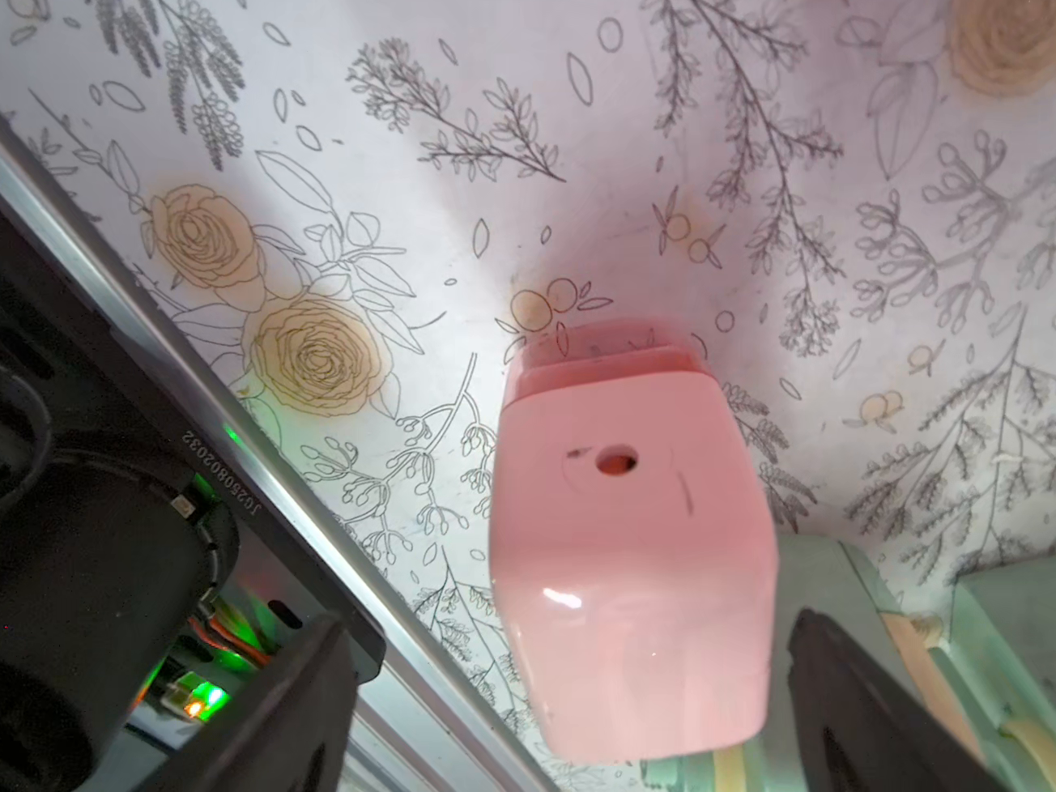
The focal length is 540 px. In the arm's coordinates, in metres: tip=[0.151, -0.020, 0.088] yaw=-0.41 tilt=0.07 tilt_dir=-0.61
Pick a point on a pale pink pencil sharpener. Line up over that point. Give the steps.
Pale pink pencil sharpener: pixel (628, 535)
Going straight down, the gripper lands at: (576, 619)
Gap right in the picture: about 0.010 m
Gap up in the picture: about 0.013 m
Picture right, in the arm's axes = (cos(yaw), sin(yaw)) = (cos(-0.41), sin(-0.41)) = (0.917, -0.399)
Picture up, in the arm's axes = (-sin(yaw), cos(yaw)) = (0.399, 0.917)
Move = gap right * picture right + gap up * picture up = 0.010 * (0.917, -0.399) + 0.013 * (0.399, 0.917) = (0.014, 0.008) m
Goal = tip + move = (0.151, -0.020) + (0.014, 0.008) = (0.165, -0.012) m
Distance to move = sqrt(0.014^2 + 0.008^2) = 0.016 m
Lined up to begin with (within 0.02 m)? 0.016 < 0.02, so yes
